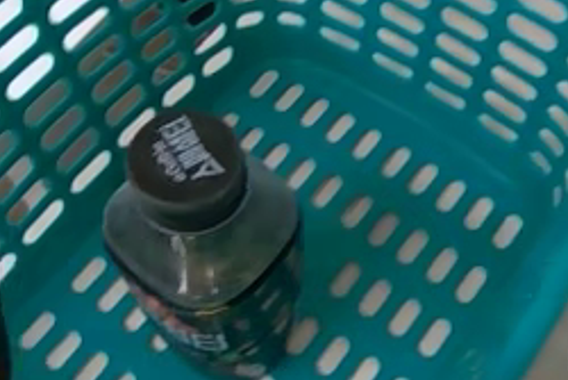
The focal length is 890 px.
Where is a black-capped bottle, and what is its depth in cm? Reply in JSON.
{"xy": [210, 253], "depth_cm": 31.2}
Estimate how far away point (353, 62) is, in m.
0.50
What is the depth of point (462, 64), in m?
0.45
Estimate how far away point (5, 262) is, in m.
0.42
